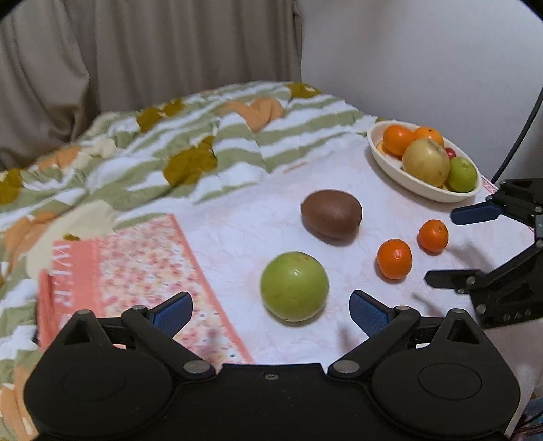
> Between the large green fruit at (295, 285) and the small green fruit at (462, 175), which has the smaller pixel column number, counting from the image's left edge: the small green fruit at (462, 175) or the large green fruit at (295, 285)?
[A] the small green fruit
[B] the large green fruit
[B]
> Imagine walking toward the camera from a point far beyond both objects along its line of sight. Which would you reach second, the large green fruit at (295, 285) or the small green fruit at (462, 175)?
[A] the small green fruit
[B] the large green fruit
[B]
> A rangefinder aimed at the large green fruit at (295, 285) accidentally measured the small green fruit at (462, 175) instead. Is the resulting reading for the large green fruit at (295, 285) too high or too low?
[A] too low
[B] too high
[B]
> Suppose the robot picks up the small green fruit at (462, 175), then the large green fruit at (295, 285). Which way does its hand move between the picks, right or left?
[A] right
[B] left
[B]
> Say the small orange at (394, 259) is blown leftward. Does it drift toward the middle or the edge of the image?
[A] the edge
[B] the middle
[B]
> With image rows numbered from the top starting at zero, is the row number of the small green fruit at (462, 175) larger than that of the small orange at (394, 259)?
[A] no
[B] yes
[A]
